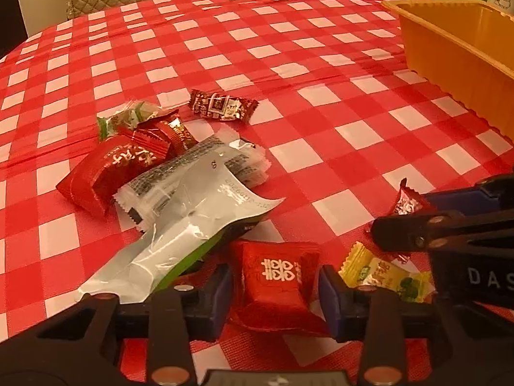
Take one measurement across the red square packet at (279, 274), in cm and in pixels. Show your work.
Physical size ≈ 3.8 cm
Endpoints: (279, 242), (279, 332)
Size in the image = 332 - 242 = 90 px
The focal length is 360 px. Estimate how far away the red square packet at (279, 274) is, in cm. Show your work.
Depth = focal length * physical size / size in the image = 360 * 3.8 / 90 = 15.2 cm
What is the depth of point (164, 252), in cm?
16.1
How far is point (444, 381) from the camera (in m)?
0.054
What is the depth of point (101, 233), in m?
0.193
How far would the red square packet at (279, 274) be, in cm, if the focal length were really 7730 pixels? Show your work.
Depth = focal length * physical size / size in the image = 7730 * 3.8 / 90 = 326.4 cm
